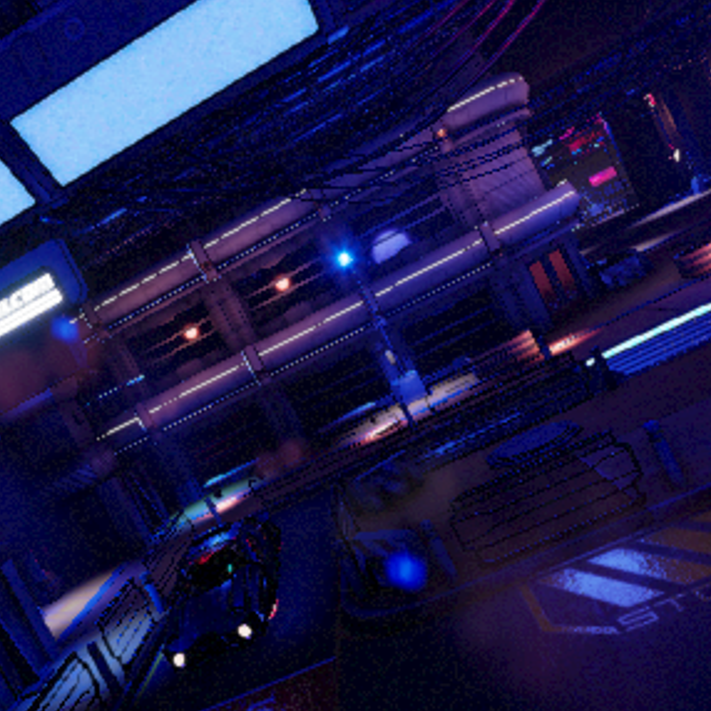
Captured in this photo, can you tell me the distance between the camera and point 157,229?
2840cm

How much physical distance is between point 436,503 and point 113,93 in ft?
34.2

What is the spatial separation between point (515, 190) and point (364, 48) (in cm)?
1120

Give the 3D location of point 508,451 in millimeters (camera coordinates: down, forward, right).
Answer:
(2203, 18346, 3195)

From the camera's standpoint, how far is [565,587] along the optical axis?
455 inches

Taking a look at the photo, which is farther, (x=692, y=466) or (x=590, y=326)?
(x=590, y=326)

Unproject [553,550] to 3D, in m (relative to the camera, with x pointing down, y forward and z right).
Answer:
(2.99, 12.46, 2.85)

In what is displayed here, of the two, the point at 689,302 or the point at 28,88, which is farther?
the point at 689,302

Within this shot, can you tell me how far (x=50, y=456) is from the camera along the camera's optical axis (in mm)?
28402

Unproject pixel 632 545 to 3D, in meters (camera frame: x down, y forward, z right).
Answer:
(2.77, 12.00, 3.80)

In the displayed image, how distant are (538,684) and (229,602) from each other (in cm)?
621

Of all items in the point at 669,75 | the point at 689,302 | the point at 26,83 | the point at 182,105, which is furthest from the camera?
the point at 669,75

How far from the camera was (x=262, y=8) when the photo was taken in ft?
38.4

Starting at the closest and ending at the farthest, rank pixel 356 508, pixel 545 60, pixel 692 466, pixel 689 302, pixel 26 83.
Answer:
pixel 26 83
pixel 692 466
pixel 356 508
pixel 689 302
pixel 545 60

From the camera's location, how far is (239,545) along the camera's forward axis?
15.6 meters

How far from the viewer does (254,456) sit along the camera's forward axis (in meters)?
32.8

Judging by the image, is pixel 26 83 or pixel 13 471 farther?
pixel 13 471

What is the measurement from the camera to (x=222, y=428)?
1289 inches

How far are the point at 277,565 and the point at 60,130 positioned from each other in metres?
10.1

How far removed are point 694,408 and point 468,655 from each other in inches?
298

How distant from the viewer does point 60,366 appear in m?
10.1

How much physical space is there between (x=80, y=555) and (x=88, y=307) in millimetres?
9903

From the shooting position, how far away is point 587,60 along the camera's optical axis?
4206 centimetres
